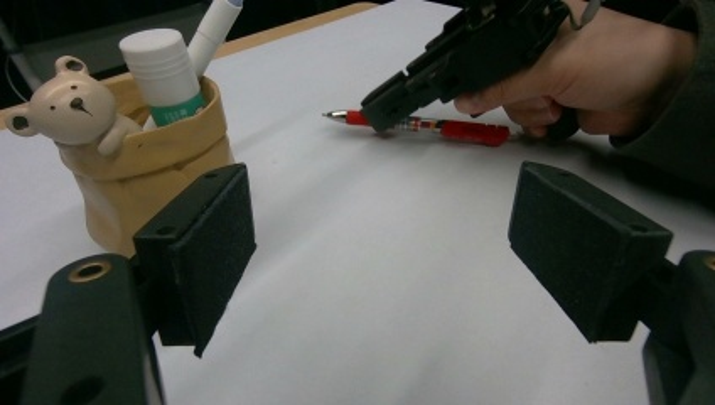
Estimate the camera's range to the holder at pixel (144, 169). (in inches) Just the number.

6.3

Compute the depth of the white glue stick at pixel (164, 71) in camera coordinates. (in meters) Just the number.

0.155

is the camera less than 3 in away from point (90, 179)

no

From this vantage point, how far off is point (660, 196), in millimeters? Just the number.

234

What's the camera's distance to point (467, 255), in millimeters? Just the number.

201

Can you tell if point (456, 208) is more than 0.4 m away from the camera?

no

